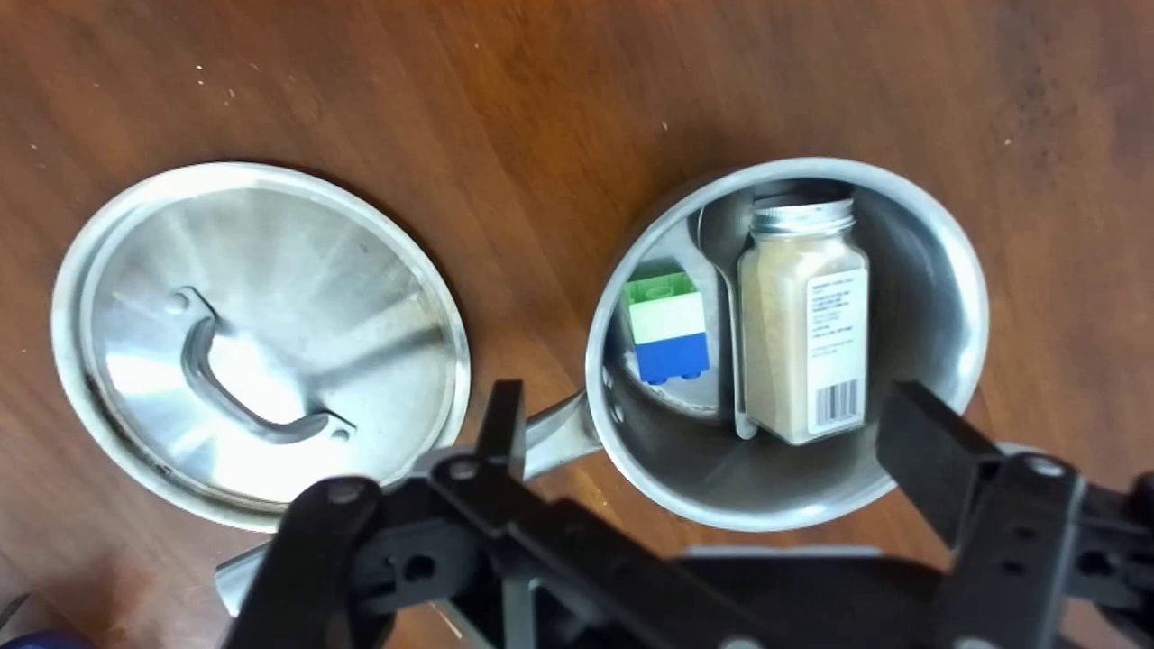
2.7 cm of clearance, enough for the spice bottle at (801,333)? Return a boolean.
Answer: false
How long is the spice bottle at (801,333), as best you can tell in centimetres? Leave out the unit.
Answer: 10.2
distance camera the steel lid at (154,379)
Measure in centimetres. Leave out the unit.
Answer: 32.8
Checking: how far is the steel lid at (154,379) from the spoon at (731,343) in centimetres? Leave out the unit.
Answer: 28.3
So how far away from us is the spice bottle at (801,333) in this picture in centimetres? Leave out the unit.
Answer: 27.4
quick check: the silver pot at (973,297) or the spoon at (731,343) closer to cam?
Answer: silver pot
